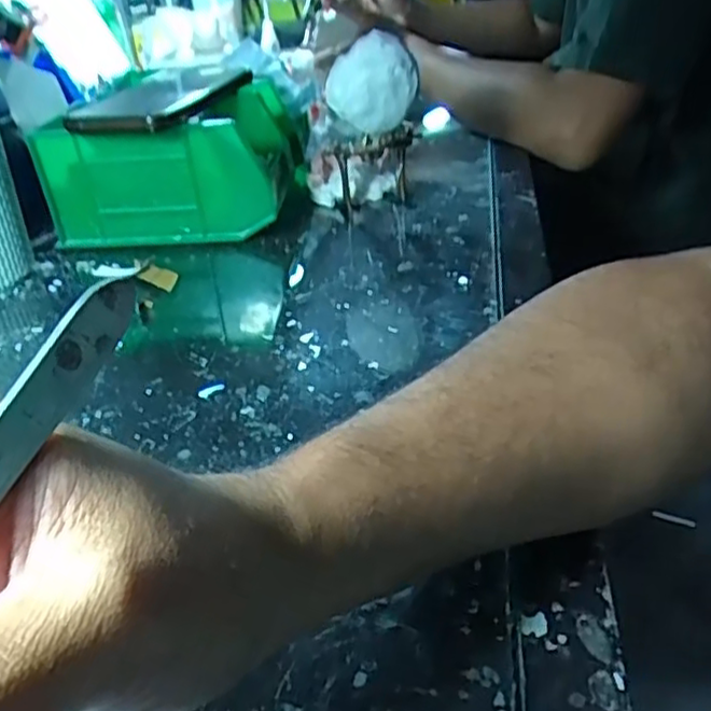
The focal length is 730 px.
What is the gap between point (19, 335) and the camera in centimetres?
43.3

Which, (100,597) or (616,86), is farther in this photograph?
(616,86)

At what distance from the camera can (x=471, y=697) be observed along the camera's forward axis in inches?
8.77

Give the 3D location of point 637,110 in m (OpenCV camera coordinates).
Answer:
(0.261, -0.227, 0.672)

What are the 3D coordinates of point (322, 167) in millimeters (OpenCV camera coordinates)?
(-27, -157, 606)

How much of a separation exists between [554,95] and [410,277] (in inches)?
11.63

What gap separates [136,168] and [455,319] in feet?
0.845

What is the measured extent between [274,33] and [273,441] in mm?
937

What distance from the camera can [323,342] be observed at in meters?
0.401

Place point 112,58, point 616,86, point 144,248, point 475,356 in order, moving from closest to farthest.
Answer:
point 475,356, point 144,248, point 616,86, point 112,58

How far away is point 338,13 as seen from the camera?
2.574 ft

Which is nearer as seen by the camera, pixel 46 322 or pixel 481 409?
pixel 481 409

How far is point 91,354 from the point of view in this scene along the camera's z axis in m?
0.153

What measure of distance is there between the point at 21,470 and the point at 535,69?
24.39 inches

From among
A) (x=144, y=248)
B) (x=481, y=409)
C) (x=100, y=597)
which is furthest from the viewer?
(x=144, y=248)

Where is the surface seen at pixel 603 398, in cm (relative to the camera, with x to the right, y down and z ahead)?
(8.5, 1.5, 24.9)

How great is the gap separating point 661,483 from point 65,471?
0.210 meters

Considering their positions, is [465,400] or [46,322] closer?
[465,400]

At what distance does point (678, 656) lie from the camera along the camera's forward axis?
103.6 cm

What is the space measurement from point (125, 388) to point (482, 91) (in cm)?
48.3

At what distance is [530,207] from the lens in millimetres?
556

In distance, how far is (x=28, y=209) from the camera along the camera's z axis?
579 millimetres

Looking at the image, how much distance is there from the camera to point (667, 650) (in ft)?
3.436
